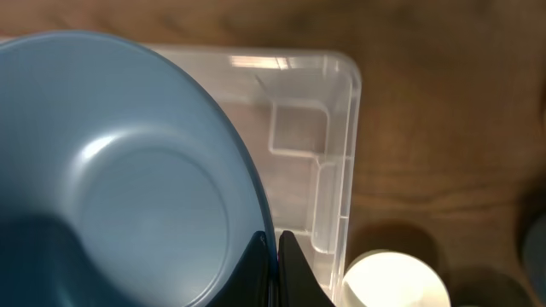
Q1. Which has the larger depth value, the spot at pixel <229, 190> or the spot at pixel <467, 270>?
A1. the spot at pixel <467, 270>

Q2. How far does the camera sit from the spot at pixel <365, 91>? [cm] Roughly is fine.
A2. about 35 centimetres

Q3. Camera-to-spot at pixel <299, 73> range? [cm] Roughly is fine.
A3. about 36 centimetres

